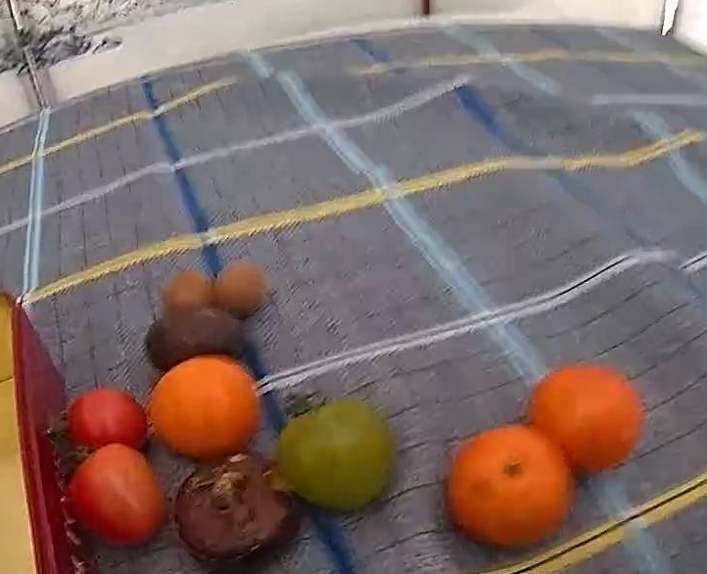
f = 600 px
How far away from the viewer does point x=637, y=47 sit?

Around 60.6 cm.

camera to point x=697, y=286 distance pls

Approximately 27.0 cm.

Estimate the true distance between point x=134, y=10 and point x=531, y=350.

Just about 62.0 cm.

How much further from the camera does point x=134, y=10 appear to be than point x=561, y=163?

About 26.0 cm further away.

